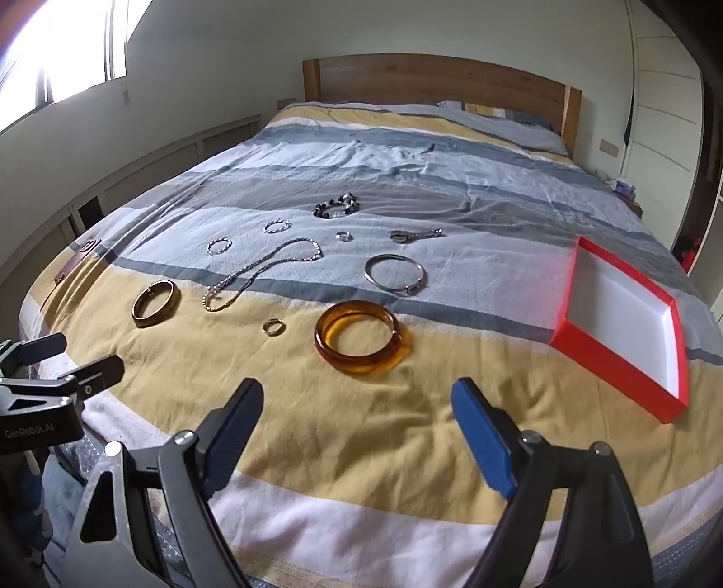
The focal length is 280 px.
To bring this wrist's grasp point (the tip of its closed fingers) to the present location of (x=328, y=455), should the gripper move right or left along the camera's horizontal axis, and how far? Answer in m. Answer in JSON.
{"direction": "left", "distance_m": 0.020}

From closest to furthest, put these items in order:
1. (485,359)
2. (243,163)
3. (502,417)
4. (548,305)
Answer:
1. (502,417)
2. (485,359)
3. (548,305)
4. (243,163)

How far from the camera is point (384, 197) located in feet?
1.55

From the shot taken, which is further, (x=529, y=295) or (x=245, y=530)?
(x=529, y=295)

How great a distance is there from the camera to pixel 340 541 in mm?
122

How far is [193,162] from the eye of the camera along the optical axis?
134.7cm

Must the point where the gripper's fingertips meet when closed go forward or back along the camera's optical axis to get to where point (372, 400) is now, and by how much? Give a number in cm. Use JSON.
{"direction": "forward", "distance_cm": 6.5}

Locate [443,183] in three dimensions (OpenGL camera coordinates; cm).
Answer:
(19.0, 26.5, -55.0)

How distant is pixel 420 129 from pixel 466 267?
1.11 m

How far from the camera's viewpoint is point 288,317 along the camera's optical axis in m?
0.27

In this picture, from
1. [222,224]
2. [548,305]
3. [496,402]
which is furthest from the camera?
[222,224]

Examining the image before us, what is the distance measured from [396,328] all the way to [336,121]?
1.35 meters

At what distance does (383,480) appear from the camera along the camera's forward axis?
0.503ft

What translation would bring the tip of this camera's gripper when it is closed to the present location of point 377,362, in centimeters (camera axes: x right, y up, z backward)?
(1.5, -1.0, -8.8)

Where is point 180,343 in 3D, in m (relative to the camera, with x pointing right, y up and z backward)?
(-0.176, -0.038, -0.235)

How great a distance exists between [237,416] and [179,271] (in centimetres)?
32.6

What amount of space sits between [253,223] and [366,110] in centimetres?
124.6

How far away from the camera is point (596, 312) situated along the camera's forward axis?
0.825ft

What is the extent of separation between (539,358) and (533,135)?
1509 mm

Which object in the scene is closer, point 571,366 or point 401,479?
point 401,479

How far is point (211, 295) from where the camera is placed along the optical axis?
0.954ft

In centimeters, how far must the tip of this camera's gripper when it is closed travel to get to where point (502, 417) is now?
6.8

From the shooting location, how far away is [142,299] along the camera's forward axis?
0.954 ft

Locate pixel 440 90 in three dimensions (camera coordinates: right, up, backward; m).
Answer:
(0.517, 1.324, -1.282)

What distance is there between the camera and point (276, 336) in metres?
0.24

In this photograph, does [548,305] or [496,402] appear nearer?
[496,402]

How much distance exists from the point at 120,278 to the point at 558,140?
6.170ft
